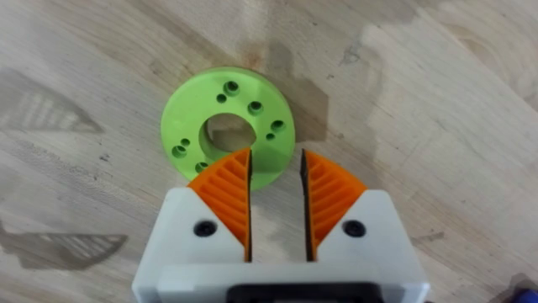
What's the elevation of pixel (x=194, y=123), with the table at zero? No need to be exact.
about 2 cm
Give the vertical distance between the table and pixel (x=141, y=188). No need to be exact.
about 0 cm
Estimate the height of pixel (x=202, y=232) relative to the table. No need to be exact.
about 13 cm
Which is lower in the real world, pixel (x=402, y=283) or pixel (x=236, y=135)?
pixel (x=236, y=135)
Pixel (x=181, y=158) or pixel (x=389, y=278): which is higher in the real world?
pixel (x=389, y=278)
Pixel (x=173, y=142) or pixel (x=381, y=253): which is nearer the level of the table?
pixel (x=173, y=142)
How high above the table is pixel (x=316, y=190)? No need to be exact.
about 10 cm
